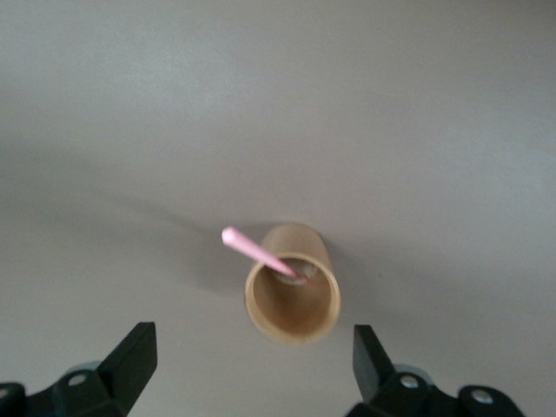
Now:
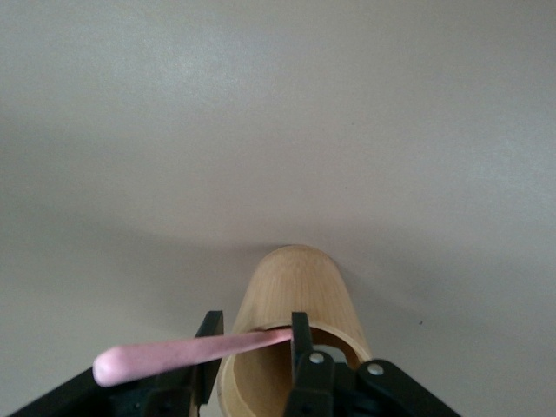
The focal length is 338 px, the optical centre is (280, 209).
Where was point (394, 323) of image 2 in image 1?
[360, 272]
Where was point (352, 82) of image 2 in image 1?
[322, 104]
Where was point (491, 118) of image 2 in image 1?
[417, 125]
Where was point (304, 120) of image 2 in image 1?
[290, 130]
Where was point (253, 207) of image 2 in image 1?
[257, 191]
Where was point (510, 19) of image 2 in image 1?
[424, 60]
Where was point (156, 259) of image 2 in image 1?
[190, 231]
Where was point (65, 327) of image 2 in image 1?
[124, 283]
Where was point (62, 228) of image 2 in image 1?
[122, 211]
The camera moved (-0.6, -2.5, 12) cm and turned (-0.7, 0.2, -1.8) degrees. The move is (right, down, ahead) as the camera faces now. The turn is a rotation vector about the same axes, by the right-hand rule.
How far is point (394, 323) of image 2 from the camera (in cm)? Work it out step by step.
Same point in image 1: (360, 272)
Lens distortion: small
Without the rotation = (360, 272) rotated by (0.7, -0.2, 1.8) degrees = (357, 270)
Disparity in y = 270 − 323 = -53 px
Pixels from centre = 270 − 209 = 61 px
Depth = (focal length × move down − pixels from centre × move ahead) / disparity = (338 × (-2.5) − 61 × 12) / (-53) = (-845 − 732) / (-53) = -1577 / (-53) = 29.8 cm
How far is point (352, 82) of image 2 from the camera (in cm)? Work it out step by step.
Same point in image 1: (322, 104)
Lens distortion: small
Without the rotation = (322, 104) rotated by (0.7, -0.2, 1.8) degrees = (324, 101)
Disparity in x = 324 − 352 = -28 px
Pixels from centre = 324 − 280 = 44 px
Depth = (focal length × move right − pixels from centre × move ahead) / disparity = (338 × (-0.6) − 44 × 12) / (-28) = (-202.8 − 528) / (-28) = -730.8 / (-28) = 26.1 cm
